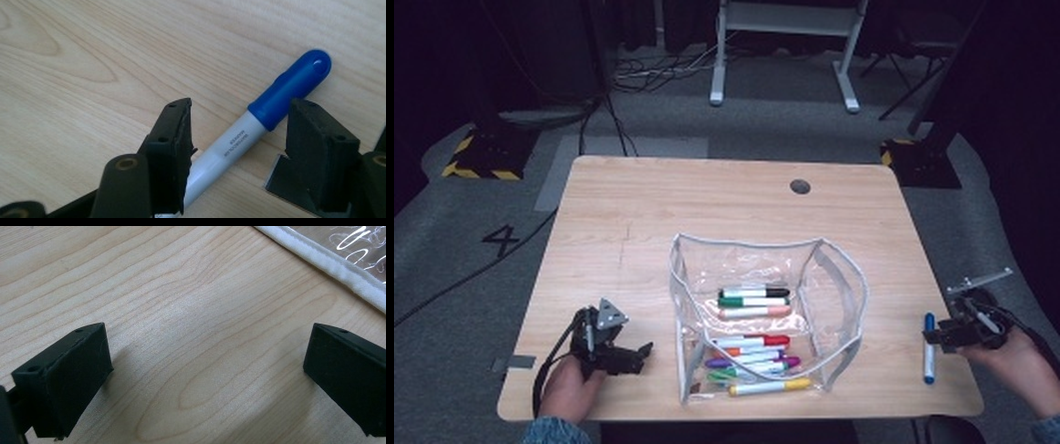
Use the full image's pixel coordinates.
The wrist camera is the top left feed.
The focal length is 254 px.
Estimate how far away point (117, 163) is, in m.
0.067
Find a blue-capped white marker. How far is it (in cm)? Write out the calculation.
Position in the image: (273, 109)
Edge pixels: (242, 116), (261, 136)
Size in pixels = sqrt((261 - 242)^2 + (136 - 116)^2) = 28 px
Real size: about 1.4 cm
Depth = focal length * real size / size in pixels = 254 * 1.4 / 28 = 12.7 cm
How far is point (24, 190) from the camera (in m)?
0.145
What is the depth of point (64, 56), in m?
0.147
